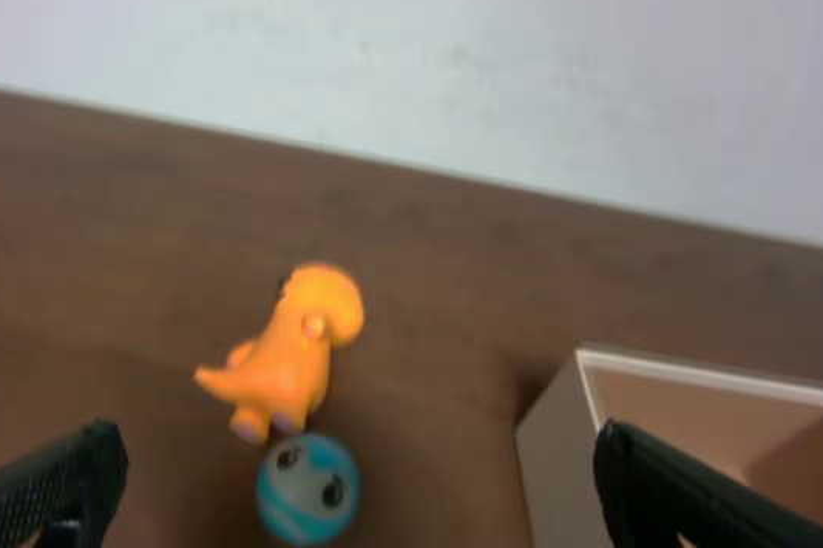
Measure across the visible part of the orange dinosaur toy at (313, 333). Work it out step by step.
Physical size: about 12.7 cm
Opposite edges: (233, 416), (357, 289)
Size in the image = sqrt((357 - 233)^2 + (416 - 289)^2) = 177 px
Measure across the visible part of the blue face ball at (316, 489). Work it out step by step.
Physical size: about 5.6 cm
Opposite edges: (257, 489), (359, 489)
Size in the image = 359 - 257 = 102 px
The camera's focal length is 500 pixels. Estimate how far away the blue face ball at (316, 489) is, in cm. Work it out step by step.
Distance from the camera = focal length * physical size / size in the image = 500 * 5.6 / 102 = 27.5 cm
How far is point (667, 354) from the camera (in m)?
0.47
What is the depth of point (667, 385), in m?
0.32
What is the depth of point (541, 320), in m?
0.47
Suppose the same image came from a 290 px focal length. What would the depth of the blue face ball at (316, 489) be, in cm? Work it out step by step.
Distance from the camera = focal length * physical size / size in the image = 290 * 5.6 / 102 = 15.9 cm
